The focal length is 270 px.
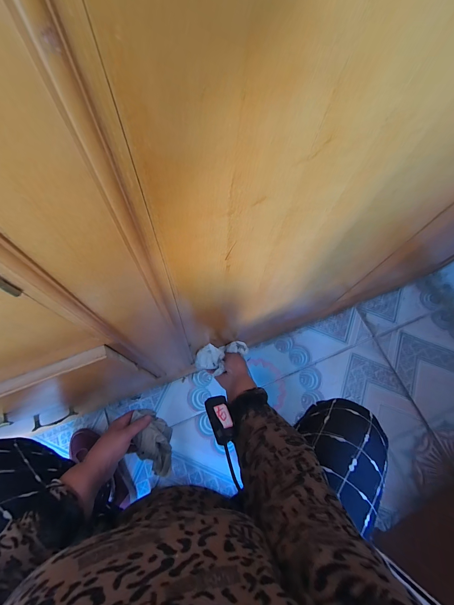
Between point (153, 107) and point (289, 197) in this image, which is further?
point (289, 197)

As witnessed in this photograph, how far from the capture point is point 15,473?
366 millimetres

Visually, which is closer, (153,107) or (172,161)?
(153,107)

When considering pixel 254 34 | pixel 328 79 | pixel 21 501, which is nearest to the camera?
pixel 254 34

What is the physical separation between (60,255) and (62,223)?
0.027 m

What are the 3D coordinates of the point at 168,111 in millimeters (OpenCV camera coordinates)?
(-24, -80, 113)

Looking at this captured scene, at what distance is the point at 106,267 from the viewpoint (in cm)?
18.7

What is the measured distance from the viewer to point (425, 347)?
826 millimetres

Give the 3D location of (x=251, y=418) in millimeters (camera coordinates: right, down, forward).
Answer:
(38, 178, 418)

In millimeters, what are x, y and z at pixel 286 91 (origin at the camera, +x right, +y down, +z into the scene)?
(28, -98, 126)

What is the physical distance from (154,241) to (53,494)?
362 millimetres

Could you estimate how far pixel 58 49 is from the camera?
0.082 meters

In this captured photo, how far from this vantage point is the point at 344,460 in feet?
1.188

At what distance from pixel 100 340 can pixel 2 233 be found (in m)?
0.183

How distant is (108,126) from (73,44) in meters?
0.027

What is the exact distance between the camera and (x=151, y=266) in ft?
0.685

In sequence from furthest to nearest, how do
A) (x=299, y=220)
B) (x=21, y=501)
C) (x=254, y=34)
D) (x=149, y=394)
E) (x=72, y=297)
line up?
(x=149, y=394), (x=21, y=501), (x=299, y=220), (x=72, y=297), (x=254, y=34)

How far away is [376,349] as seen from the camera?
828 mm

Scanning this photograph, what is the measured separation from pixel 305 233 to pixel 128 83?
20.8cm

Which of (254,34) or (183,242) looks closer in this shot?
(254,34)

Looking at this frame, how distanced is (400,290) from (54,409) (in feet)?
3.550

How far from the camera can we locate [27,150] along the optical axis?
10.2 cm

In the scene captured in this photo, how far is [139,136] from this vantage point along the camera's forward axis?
0.118 metres
